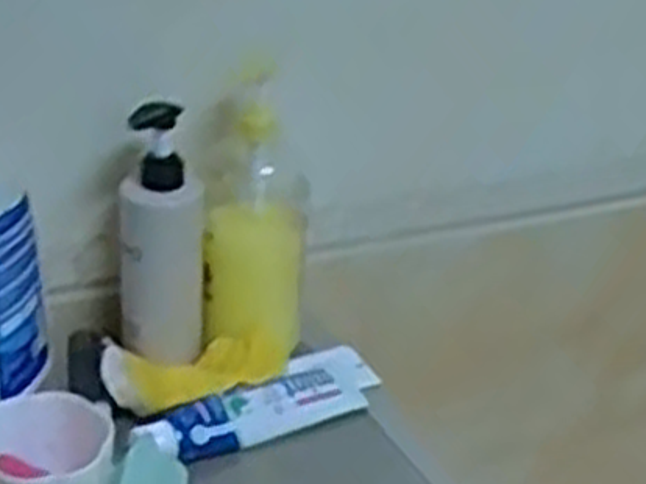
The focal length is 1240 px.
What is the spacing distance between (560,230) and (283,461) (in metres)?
0.49

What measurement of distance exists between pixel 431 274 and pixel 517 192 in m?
0.12

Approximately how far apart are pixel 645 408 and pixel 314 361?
0.63m

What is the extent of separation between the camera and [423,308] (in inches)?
50.93

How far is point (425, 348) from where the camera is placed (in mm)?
1325

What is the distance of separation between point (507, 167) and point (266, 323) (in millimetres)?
325

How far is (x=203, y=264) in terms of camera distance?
1.04 m

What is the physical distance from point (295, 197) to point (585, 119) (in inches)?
14.84

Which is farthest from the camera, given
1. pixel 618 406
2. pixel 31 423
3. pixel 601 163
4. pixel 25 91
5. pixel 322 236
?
pixel 618 406

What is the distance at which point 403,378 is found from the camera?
1331 mm

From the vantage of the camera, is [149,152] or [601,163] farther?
[601,163]

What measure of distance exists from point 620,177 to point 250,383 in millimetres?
531

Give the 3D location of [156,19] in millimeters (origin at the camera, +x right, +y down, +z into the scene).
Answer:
(-142, -190, 1068)

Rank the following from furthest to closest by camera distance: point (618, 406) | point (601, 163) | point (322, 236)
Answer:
1. point (618, 406)
2. point (601, 163)
3. point (322, 236)

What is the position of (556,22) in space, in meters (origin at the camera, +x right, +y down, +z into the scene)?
(0.228, -0.213, 1.227)

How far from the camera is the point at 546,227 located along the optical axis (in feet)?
4.33

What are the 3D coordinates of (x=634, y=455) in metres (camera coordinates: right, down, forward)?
(0.392, 0.268, 1.558)

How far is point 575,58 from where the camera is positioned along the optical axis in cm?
124.9

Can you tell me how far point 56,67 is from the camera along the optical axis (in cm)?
104.2

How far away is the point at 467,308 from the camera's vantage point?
1322 millimetres

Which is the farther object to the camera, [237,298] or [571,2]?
[571,2]

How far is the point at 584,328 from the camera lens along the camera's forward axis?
55.61 inches

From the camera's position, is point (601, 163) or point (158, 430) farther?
point (601, 163)
